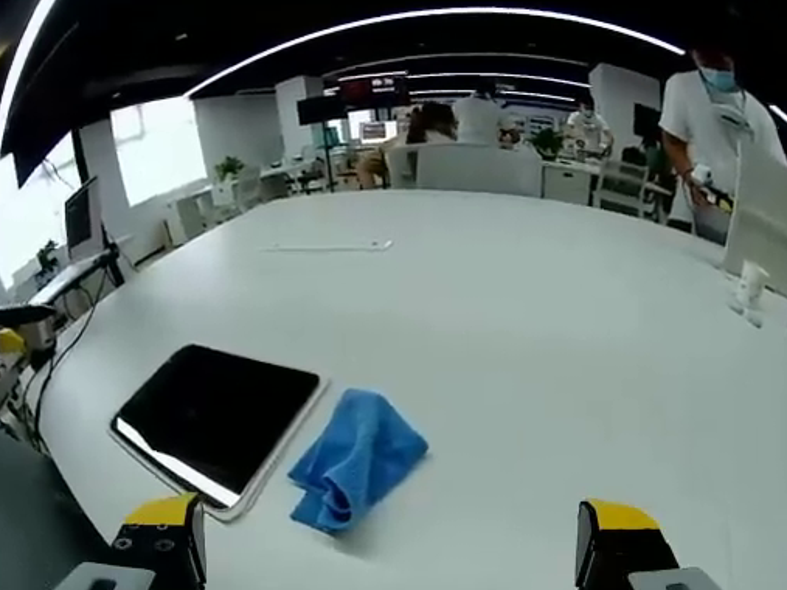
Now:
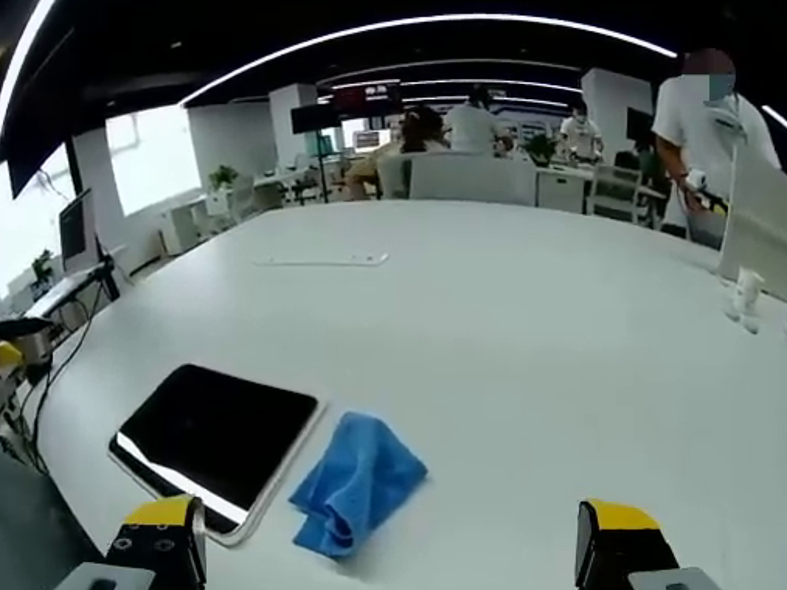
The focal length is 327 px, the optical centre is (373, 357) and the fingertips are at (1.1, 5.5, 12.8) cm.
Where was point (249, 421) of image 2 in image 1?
[250, 400]
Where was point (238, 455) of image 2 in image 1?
[237, 433]
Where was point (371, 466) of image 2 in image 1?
[371, 441]
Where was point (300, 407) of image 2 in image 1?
[302, 385]
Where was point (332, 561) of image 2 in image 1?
[329, 536]
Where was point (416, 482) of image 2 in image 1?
[416, 459]
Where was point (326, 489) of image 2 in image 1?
[325, 464]
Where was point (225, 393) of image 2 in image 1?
[228, 372]
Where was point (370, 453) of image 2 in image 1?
[371, 428]
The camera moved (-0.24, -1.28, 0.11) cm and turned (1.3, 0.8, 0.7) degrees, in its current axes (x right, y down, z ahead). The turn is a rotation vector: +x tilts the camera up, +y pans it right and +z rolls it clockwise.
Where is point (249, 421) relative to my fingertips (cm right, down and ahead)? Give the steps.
Same point in image 1: (250, 400)
Lens distortion: too large to triangulate
Estimated depth ≈ 28.8 cm
Right of the camera ≈ -11.7 cm
Down from the camera ≈ 6.0 cm
Offset = (right, down, depth) - fingertips = (-11.7, 6.0, 28.8) - (1.1, 5.5, 12.8) = (-12.8, 0.5, 16.0) cm
Is that point where the fingertips would close? no
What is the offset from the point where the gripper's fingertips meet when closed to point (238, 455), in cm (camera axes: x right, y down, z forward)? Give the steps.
Same point in image 1: (237, 433)
Lens distortion: too large to triangulate
Estimated depth ≈ 25.7 cm
Right of the camera ≈ -11.8 cm
Down from the camera ≈ 8.5 cm
Offset = (right, down, depth) - fingertips = (-11.8, 8.5, 25.7) - (1.1, 5.5, 12.8) = (-12.9, 3.0, 12.9) cm
Is that point where the fingertips would close? no
